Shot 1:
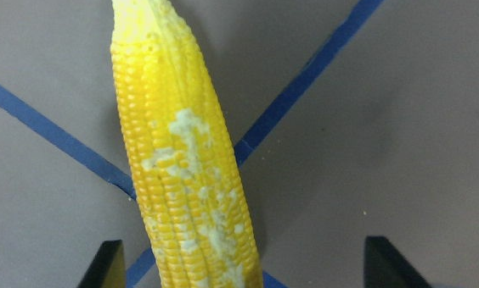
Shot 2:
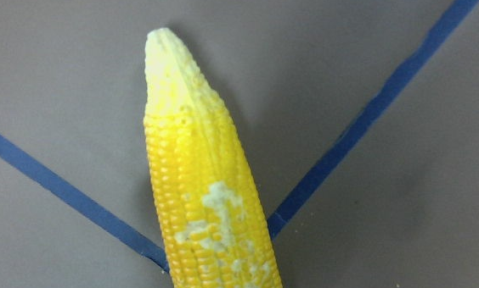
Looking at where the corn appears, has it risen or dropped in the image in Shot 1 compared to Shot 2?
risen
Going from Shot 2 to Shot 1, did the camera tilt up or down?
down
